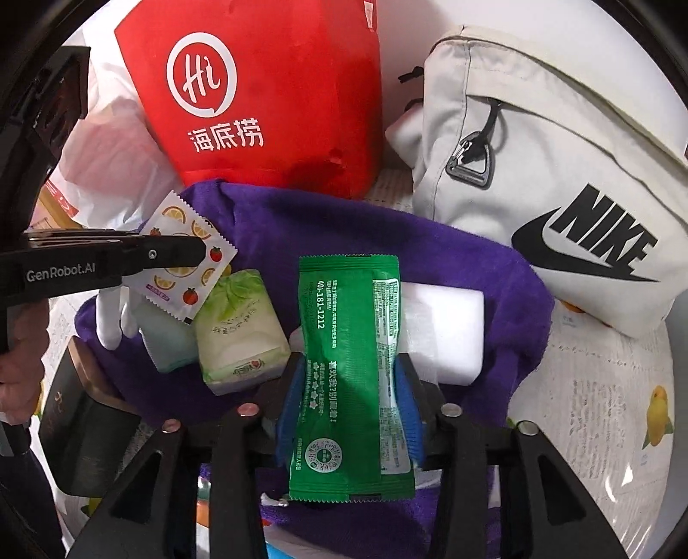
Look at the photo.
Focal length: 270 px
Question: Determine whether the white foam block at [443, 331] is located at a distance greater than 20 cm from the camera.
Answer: No

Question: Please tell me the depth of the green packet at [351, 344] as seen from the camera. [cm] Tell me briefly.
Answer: The green packet at [351, 344] lies at roughly 12.1 cm from the camera.

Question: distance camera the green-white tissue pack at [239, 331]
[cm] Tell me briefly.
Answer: The green-white tissue pack at [239, 331] has a depth from the camera of 14.3 cm.

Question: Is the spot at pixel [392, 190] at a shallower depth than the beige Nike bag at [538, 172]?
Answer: No

